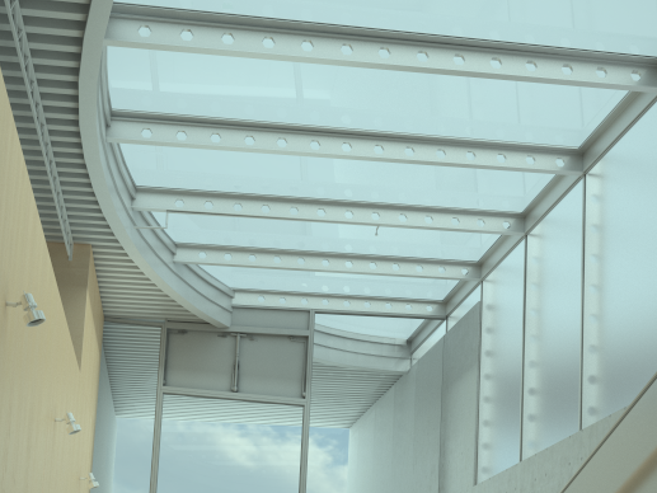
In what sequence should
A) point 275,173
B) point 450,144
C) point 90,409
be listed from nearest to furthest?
point 450,144, point 275,173, point 90,409

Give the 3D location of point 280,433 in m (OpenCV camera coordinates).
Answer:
(-0.67, 2.52, 14.67)

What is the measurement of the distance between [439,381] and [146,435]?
4138 mm

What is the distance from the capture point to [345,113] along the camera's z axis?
33.6 feet

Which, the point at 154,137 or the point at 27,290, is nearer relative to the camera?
the point at 27,290

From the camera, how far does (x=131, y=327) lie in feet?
48.8

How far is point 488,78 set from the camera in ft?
29.9

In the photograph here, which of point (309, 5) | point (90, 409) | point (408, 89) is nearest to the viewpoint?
point (309, 5)

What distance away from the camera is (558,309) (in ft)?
36.3

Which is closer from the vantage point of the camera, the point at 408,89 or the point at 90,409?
the point at 408,89

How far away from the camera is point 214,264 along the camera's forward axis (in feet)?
44.6

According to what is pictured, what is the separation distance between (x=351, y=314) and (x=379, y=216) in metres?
3.39

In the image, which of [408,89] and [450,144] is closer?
[408,89]

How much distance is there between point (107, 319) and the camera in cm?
1482

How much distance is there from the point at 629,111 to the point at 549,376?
8.90 feet

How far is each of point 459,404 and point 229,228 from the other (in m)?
3.84

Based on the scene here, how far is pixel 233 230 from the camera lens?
42.9ft

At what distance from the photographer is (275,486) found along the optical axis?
14398 mm

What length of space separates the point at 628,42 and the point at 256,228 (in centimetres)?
526

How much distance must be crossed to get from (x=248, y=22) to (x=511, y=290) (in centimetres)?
523

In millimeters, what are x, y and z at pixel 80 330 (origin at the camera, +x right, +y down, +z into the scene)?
(-2619, 908, 11732)

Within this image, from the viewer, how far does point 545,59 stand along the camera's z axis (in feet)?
30.2

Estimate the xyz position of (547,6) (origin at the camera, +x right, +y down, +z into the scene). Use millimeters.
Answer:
(1633, -1718, 8601)
